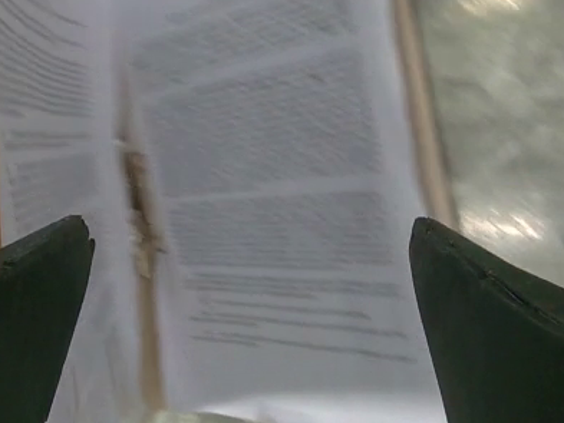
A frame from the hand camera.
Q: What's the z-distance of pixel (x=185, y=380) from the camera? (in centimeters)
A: 41.7 cm.
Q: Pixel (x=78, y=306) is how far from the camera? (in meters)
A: 0.141 m.
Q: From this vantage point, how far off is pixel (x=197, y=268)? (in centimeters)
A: 37.5 cm.
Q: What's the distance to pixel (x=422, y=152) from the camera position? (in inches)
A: 10.2 in.
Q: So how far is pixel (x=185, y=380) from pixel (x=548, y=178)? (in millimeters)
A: 291 mm.
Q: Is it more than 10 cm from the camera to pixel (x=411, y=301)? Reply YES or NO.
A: YES.
